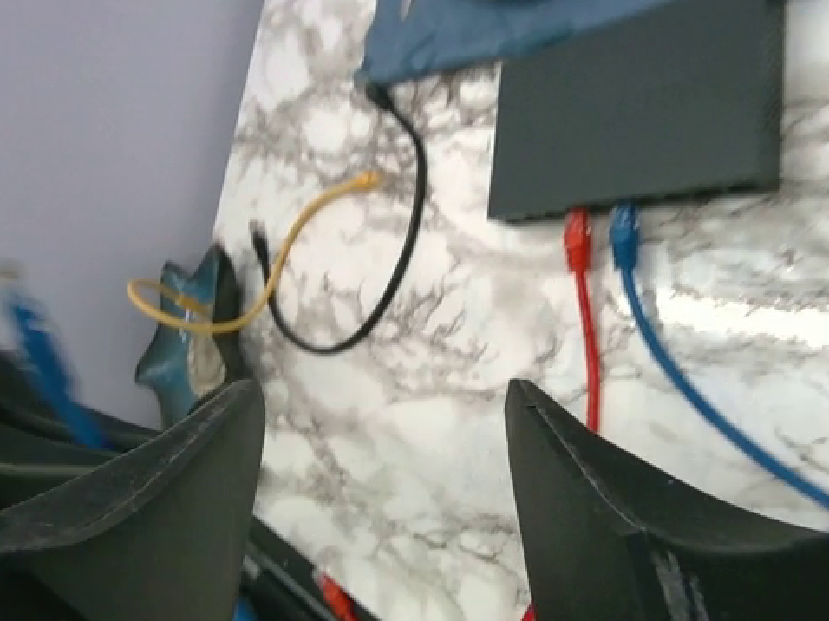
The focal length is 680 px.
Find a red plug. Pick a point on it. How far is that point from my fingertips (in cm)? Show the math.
Where the fingertips would meet: pixel (382, 399), depth ≈ 14.9 cm
Red plug: pixel (576, 226), depth ≈ 36.9 cm
Ahead = object depth − fingertip depth = 36.9 − 14.9 = 22.0 cm
Right of the fingertips ≈ 9.6 cm
Down from the fingertips ≈ -6.4 cm
Straight-line distance = √(ahead² + right² + down²) = √(22.0² + 9.6² + (-6.4)²) = 24.8 cm
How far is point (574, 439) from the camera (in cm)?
10.6
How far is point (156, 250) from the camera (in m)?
0.76
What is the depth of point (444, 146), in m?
0.49
